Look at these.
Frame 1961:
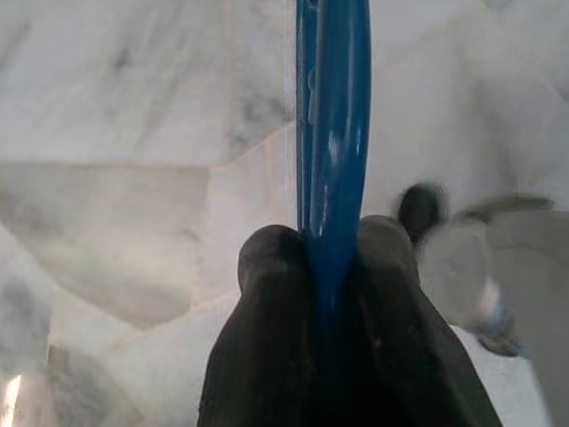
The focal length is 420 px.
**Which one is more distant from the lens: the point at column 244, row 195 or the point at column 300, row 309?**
point at column 244, row 195

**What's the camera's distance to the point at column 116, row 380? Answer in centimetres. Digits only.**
69.5

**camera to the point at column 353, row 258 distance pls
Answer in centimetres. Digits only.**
7.4

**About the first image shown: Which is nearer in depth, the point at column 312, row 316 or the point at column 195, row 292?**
point at column 312, row 316

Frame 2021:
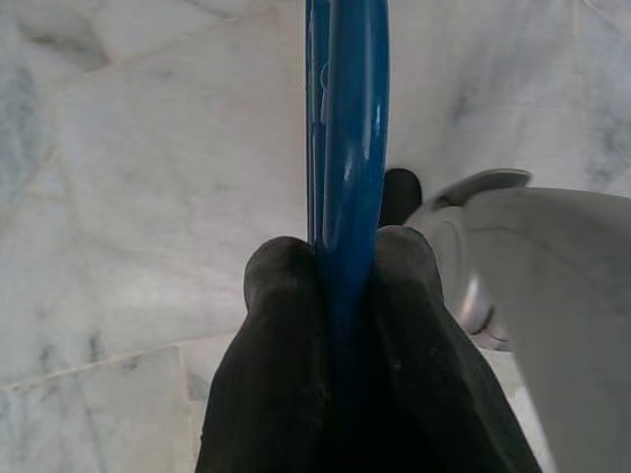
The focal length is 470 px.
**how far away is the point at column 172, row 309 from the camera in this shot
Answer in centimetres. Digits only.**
63.9

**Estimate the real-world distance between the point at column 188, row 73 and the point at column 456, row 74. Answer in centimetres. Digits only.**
34.5

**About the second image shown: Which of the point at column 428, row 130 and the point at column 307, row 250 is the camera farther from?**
point at column 428, row 130

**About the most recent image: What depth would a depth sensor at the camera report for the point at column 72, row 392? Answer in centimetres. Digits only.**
65.5

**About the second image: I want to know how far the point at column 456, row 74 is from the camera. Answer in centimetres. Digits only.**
59.3

